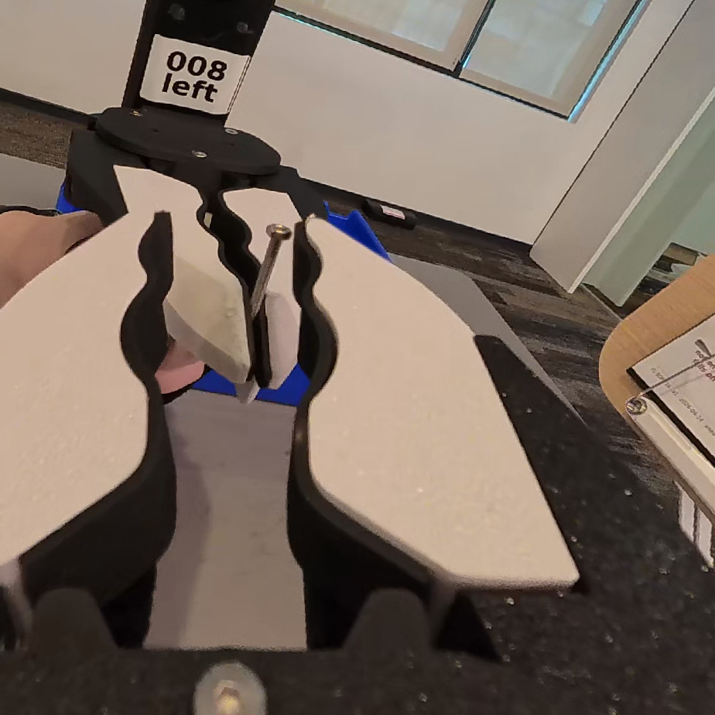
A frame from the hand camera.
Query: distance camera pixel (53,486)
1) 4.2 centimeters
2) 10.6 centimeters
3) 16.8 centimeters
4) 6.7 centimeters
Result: 4) 6.7 centimeters
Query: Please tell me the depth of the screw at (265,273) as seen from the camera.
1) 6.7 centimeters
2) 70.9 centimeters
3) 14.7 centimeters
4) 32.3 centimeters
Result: 3) 14.7 centimeters
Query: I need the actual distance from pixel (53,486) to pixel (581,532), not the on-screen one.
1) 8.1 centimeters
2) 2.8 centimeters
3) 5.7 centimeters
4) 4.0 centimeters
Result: 3) 5.7 centimeters
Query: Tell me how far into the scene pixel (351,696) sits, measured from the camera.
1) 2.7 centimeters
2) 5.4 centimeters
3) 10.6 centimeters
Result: 2) 5.4 centimeters
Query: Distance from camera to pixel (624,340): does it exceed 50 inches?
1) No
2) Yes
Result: 1) No
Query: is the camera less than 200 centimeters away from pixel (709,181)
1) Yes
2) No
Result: 2) No
